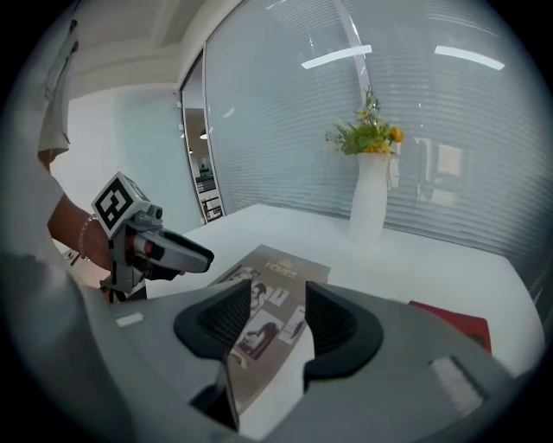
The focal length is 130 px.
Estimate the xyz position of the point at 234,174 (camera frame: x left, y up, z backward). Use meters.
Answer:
(0.299, 0.293, -0.852)

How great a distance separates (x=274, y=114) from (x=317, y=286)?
668 millimetres

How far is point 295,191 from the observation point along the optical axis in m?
0.596

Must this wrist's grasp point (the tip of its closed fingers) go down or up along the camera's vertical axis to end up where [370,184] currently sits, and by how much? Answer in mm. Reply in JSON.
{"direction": "up", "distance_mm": 127}

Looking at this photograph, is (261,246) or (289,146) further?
(289,146)

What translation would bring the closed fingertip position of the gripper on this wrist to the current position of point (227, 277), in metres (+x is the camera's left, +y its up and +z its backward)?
(0.087, -0.060, -0.117)

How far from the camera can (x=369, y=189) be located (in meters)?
0.263

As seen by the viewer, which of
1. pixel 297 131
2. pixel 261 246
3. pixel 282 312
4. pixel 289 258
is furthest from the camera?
pixel 297 131

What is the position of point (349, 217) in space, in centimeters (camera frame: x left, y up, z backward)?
(-28.0, -0.3, -47.3)

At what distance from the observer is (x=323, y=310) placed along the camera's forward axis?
0.260ft

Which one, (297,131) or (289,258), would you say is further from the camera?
(297,131)

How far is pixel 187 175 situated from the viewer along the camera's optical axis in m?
1.597

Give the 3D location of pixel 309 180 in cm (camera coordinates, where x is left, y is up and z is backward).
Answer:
(-13.4, 15.3, -53.1)

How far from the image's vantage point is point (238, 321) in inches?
3.24

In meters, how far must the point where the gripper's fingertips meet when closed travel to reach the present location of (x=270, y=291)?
0.105

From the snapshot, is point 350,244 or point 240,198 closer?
point 350,244

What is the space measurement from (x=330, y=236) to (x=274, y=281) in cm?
24.5

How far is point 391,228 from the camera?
36.4cm

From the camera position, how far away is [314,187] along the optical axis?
52.8 cm

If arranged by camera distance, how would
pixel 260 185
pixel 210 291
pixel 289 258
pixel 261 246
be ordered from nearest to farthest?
pixel 210 291
pixel 289 258
pixel 261 246
pixel 260 185

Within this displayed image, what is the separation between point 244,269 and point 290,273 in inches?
3.60

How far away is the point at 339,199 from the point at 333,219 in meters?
0.081

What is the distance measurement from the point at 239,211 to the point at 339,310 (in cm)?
66.2

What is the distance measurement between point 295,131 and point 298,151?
0.281ft

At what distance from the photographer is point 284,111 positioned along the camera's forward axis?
1.547 ft

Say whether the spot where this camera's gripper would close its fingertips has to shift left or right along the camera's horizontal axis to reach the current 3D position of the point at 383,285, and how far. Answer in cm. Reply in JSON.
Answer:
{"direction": "right", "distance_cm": 21.3}

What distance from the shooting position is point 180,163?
147.7 centimetres
